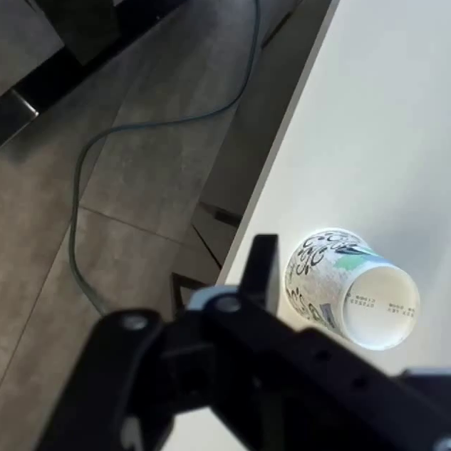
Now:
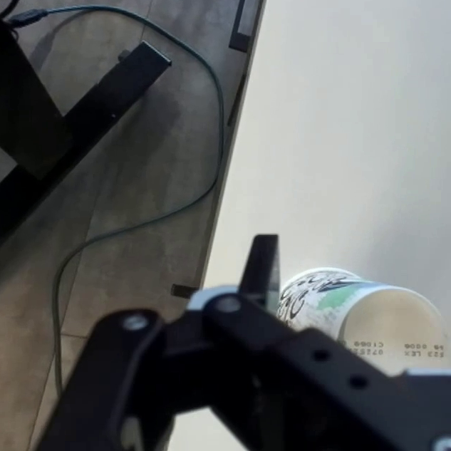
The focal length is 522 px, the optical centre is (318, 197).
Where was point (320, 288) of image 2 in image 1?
[336, 249]
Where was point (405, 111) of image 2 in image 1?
[429, 117]
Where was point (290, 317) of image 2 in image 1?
[311, 264]
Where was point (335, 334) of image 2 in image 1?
[346, 290]
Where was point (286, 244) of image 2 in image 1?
[315, 205]
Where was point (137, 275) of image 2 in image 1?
[154, 168]
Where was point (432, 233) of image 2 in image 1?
[425, 217]
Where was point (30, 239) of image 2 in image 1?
[62, 115]
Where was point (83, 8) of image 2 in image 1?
out of view
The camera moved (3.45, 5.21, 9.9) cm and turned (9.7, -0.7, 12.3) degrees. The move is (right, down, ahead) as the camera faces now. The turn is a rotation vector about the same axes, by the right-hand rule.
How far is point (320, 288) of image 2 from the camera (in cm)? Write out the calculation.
Same point in image 1: (336, 249)
Lens distortion: small
Without the rotation = (336, 249) rotated by (-9.7, 0.7, -12.3) degrees = (364, 334)
Shift in y = 334 - 288 = 46 px
Pixels from centre = 334 - 197 = 137 px
Depth = (focal length × move down - pixels from centre × move ahead) / shift = (522 × 5.21 - 137 × 9.9) / 46 = (2719.62 - 1356.3) / 46 = 1363.32 / 46 = 29.6 cm
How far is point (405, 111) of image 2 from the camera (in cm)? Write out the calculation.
Same point in image 1: (429, 117)
Lens distortion: small
Without the rotation = (429, 117) rotated by (-9.7, 0.7, -12.3) degrees = (424, 183)
Shift in y = 183 - 111 = 72 px
Pixels from centre = 183 - 197 = -14 px
Depth = (focal length × move down - pixels from centre × move ahead) / shift = (522 × 5.21 - (-14) × 9.9) / 72 = (2719.62 - (-138.6)) / 72 = 2858.22 / 72 = 39.7 cm
